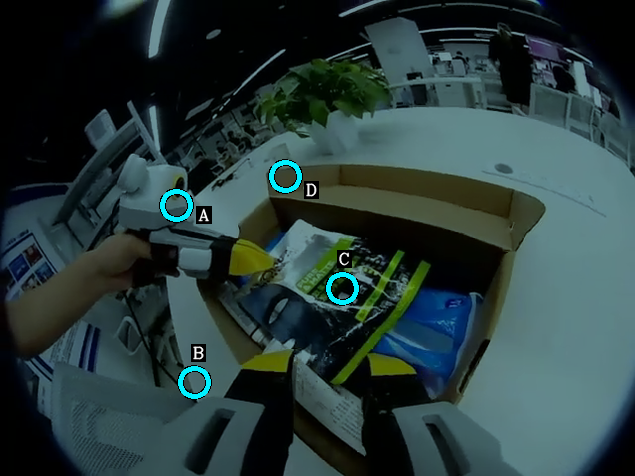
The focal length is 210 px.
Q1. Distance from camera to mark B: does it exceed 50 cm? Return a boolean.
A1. False

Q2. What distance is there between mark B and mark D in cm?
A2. 33.9 cm

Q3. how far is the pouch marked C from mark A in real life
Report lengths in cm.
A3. 18.6 cm

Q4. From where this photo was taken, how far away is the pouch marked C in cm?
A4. 15.9 cm

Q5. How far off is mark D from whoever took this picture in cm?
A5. 29.6 cm

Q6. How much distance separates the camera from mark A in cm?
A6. 17.3 cm

